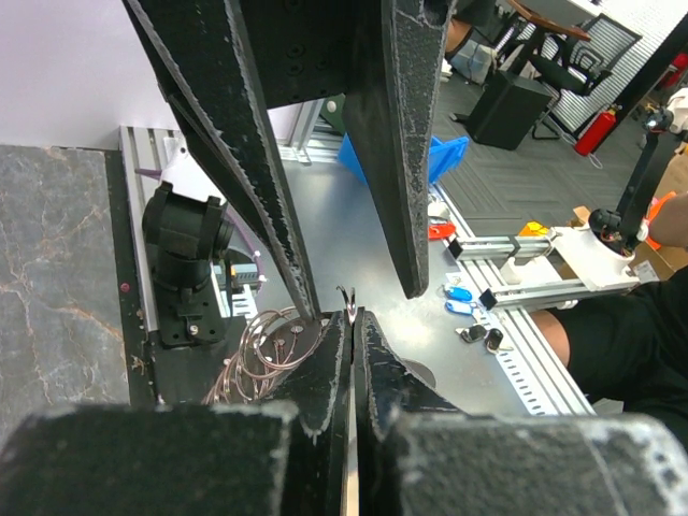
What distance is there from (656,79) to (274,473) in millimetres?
4524

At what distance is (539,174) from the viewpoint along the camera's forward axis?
319.7cm

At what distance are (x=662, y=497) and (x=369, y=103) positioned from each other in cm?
12.0

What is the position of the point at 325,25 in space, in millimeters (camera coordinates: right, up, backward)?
(-5, 69, -137)

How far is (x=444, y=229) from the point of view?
0.850m

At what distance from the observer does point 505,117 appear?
122.55 inches

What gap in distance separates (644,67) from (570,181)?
1175 mm

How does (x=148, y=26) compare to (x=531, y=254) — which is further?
(x=531, y=254)

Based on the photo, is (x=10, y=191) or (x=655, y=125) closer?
(x=10, y=191)

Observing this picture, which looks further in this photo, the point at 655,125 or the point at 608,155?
the point at 608,155

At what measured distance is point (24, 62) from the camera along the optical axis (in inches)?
24.25

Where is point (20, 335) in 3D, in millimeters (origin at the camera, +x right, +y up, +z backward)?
(-324, -78, -473)

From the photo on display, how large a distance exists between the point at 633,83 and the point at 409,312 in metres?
3.945

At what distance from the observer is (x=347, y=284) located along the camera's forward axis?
67.9 cm

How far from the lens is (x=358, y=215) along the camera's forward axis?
2.615 ft

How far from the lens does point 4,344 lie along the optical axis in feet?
1.516

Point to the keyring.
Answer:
(352, 307)

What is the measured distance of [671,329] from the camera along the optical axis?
0.917 metres
